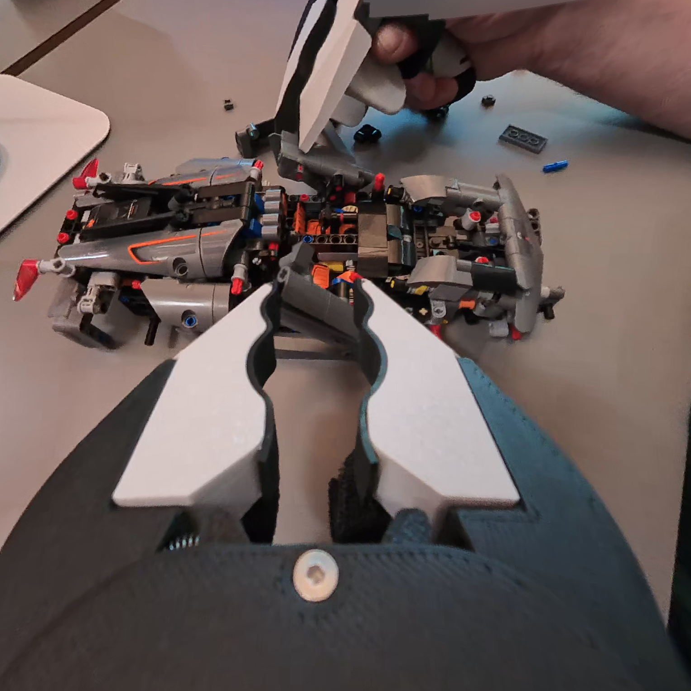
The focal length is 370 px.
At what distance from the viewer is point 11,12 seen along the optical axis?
347 millimetres

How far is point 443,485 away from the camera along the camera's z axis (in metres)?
0.07

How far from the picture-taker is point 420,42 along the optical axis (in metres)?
0.19

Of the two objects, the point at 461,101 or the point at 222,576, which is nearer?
the point at 222,576

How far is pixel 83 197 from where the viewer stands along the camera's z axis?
19.0 centimetres

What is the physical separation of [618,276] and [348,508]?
0.715 ft

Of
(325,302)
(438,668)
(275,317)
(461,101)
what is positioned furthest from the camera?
(461,101)

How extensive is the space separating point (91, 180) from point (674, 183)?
38.5 centimetres

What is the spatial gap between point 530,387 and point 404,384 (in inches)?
6.06

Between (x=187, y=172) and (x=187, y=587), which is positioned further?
(x=187, y=172)

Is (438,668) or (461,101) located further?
(461,101)

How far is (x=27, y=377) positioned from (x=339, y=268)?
0.20 m

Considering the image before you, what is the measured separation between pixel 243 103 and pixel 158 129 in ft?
0.25

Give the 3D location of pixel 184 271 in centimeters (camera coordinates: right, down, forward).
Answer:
(-8.2, -3.8, 17.5)

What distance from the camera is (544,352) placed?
0.727 feet

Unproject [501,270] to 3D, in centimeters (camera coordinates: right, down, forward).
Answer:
(7.1, -3.6, 17.3)

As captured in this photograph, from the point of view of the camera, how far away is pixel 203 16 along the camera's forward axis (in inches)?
13.65

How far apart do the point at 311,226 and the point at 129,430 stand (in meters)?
0.17

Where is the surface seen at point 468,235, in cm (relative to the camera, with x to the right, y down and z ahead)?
(6.7, -6.2, 20.4)

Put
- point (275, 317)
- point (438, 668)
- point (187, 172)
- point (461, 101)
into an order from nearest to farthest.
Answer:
point (438, 668) → point (275, 317) → point (187, 172) → point (461, 101)

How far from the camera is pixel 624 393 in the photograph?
0.21m

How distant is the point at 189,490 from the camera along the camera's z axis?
0.06 m

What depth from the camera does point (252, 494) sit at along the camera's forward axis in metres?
0.07
